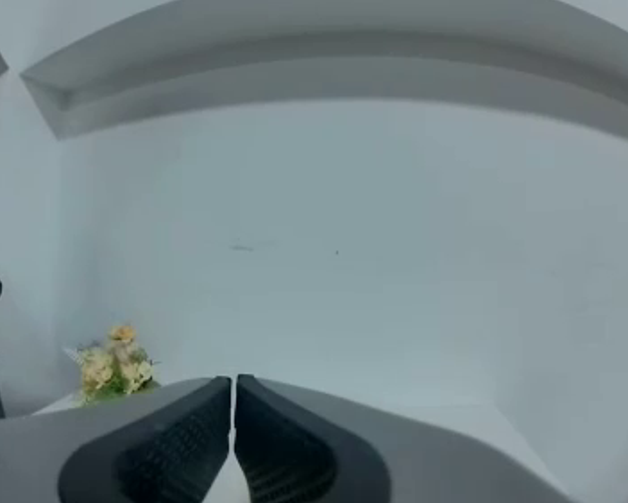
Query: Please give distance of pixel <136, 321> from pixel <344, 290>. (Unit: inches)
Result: I get 18.2 inches.
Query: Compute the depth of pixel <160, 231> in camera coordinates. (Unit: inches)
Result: 20.1 inches.
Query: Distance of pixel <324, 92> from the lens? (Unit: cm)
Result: It's roughly 48.6 centimetres from the lens.
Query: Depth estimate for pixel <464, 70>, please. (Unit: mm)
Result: Around 474 millimetres.
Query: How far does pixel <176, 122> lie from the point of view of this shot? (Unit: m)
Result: Pixel <176, 122> sits about 0.501 metres away.
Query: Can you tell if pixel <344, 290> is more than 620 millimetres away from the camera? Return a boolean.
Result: False
